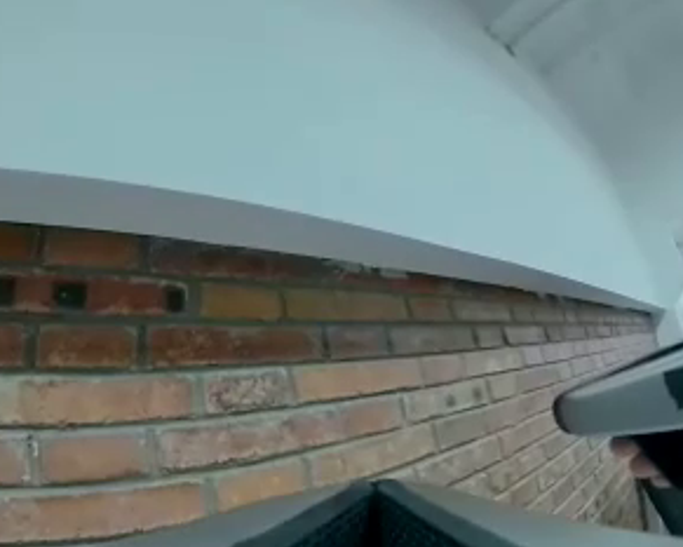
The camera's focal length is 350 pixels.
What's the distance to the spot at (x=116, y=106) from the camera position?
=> It's roughly 29.6 centimetres from the lens.
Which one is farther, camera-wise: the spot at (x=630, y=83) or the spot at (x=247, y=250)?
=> The spot at (x=630, y=83) sits farther back.
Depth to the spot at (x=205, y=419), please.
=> 36.4 centimetres from the camera.
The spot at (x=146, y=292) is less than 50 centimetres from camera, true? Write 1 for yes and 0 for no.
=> 1
